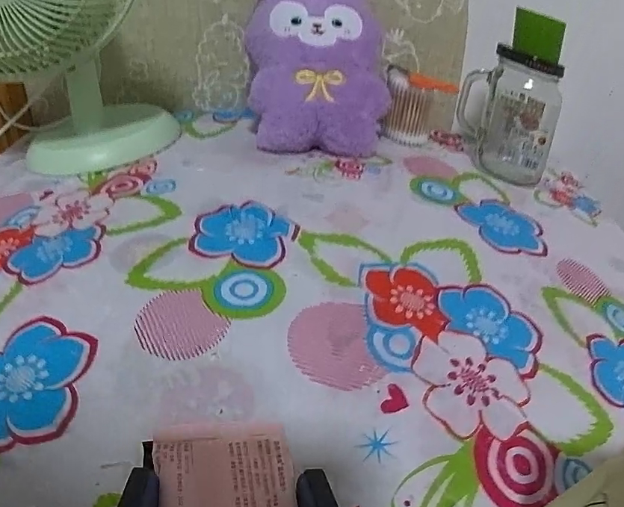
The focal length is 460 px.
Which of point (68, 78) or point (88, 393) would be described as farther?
point (68, 78)

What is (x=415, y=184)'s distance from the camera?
414 millimetres

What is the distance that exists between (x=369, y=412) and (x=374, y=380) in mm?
20

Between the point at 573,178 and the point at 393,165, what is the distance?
0.263m

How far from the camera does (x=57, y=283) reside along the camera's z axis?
0.264m

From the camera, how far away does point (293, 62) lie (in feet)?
1.363

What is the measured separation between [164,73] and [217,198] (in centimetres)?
26.9

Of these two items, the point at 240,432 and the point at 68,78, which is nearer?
the point at 240,432

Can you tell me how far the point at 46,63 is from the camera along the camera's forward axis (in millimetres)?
322

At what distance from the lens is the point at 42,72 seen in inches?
13.00

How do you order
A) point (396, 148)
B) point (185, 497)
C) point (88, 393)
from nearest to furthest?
point (185, 497) → point (88, 393) → point (396, 148)

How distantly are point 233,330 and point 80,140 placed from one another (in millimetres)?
306

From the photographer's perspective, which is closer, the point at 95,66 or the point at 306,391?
the point at 306,391

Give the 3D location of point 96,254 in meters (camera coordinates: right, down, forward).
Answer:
(-0.146, -0.004, 0.292)

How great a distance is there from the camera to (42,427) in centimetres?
17.7

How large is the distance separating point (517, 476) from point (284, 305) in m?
0.155

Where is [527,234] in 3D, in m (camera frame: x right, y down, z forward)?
(0.186, -0.025, 0.369)

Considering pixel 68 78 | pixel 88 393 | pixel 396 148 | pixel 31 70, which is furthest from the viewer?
pixel 396 148

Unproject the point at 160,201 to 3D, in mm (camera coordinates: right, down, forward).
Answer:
(-118, -45, 354)

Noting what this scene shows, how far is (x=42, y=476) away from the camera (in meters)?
0.156

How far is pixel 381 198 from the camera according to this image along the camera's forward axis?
1.257 feet

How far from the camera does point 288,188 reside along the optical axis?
1.251 ft

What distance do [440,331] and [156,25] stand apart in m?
0.473
